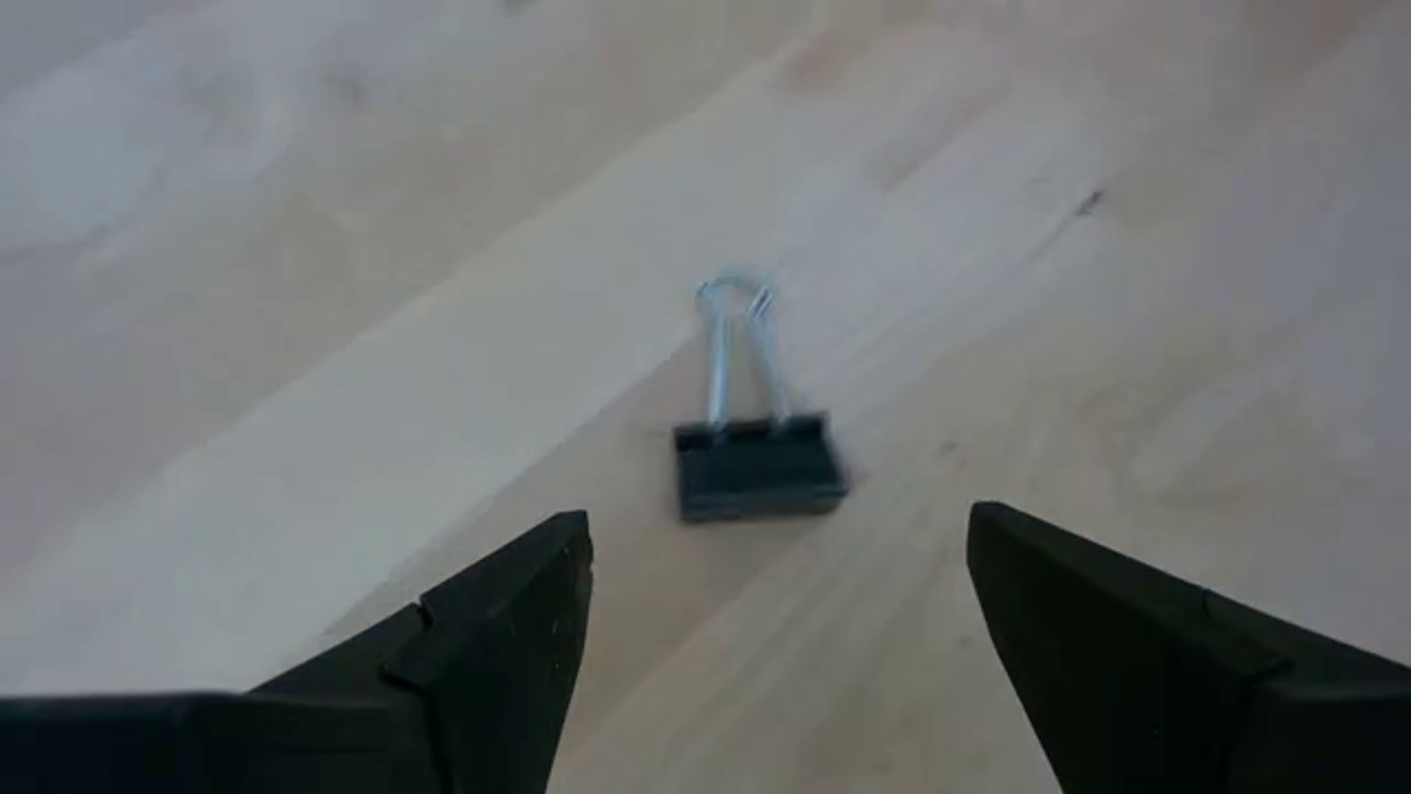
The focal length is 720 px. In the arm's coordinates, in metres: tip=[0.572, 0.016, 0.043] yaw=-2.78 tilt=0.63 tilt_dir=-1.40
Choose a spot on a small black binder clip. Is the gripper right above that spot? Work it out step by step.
Small black binder clip: at (757, 464)
Going straight down, the gripper lands at: (733, 546)
Error right in the picture ≈ 0.004 m
Error up in the picture ≈ 0.016 m
Picture right, in the arm's axes = (cos(yaw), sin(yaw)) = (cos(-2.78), sin(-2.78)) = (-0.935, -0.354)
Picture up, in the arm's axes = (-sin(yaw), cos(yaw)) = (0.354, -0.935)
Move = error right * picture right + error up * picture up = 0.004 * (-0.935, -0.354) + 0.016 * (0.354, -0.935) = (0.002, -0.016) m
Target = tip + move = (0.572, 0.016) + (0.002, -0.016) = (0.574, 0.000) m
Distance to move = sqrt(0.002^2 + (-0.016)^2) = 0.016 m
Lined up (within 0.02 m)? 0.016 < 0.02, so yes
